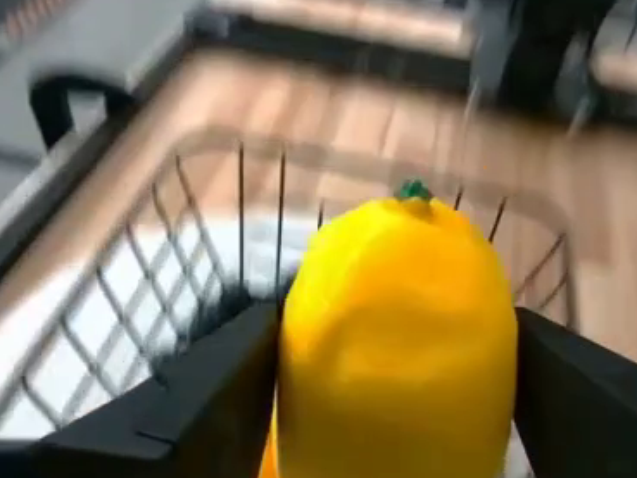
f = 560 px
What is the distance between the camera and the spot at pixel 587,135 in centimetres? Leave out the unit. 55.1
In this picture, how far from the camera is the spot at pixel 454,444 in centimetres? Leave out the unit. 8.4
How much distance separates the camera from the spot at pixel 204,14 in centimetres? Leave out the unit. 64.0
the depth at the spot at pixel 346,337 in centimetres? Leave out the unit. 8.3
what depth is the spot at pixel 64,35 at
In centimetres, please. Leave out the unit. 226.3
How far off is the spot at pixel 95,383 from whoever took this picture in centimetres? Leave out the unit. 35.6
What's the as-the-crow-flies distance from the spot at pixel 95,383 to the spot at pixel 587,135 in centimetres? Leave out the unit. 49.6
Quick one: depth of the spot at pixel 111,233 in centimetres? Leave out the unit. 43.4
